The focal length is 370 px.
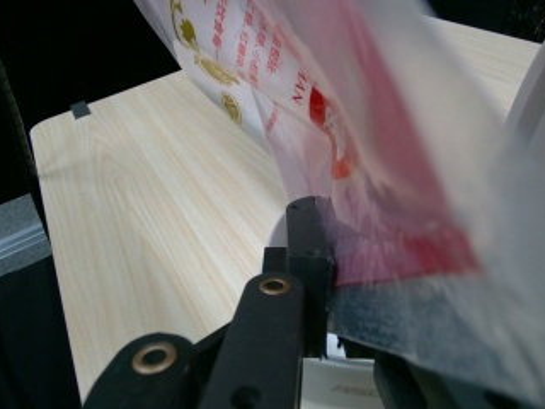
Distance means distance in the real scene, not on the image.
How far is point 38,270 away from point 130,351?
412 millimetres

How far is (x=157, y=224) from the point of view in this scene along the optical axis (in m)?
0.319

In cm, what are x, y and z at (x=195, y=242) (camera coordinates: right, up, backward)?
(-6.1, -3.0, -29.6)

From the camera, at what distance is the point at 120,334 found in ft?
0.809

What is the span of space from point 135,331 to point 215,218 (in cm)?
10.6

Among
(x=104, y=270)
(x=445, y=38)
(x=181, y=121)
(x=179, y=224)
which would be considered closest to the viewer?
(x=104, y=270)

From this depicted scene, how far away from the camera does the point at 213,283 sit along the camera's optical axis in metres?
0.264

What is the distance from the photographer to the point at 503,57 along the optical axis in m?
0.441

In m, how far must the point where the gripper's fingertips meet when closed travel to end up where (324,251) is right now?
0.031

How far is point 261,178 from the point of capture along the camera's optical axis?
1.123 ft

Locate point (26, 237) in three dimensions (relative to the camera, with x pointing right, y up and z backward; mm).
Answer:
(-808, -109, -1248)

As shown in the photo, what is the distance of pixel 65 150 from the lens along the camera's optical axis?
0.437m

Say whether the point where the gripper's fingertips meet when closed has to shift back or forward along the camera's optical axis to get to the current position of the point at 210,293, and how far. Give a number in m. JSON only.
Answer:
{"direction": "forward", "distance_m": 0.147}

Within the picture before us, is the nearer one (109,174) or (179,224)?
(179,224)

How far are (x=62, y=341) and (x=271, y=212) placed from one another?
0.720 feet

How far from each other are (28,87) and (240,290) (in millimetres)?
1002

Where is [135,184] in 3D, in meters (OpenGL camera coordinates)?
(-0.133, 0.019, -0.365)

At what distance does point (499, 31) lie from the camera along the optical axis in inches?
51.30

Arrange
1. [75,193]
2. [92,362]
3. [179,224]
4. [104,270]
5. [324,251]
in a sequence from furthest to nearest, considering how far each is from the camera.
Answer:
[75,193], [179,224], [104,270], [92,362], [324,251]

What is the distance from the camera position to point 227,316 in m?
0.243

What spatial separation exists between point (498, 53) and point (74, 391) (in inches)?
22.88

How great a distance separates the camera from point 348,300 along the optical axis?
3.15 inches

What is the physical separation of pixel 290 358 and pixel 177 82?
52.9 cm

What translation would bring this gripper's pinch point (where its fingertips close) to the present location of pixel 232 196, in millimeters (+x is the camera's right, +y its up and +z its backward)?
(-49, 13, -218)

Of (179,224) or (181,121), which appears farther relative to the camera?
(181,121)

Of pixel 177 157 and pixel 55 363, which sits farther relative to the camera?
pixel 177 157

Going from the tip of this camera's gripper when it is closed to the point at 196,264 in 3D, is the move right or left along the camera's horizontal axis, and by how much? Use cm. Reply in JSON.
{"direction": "left", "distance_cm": 7.0}
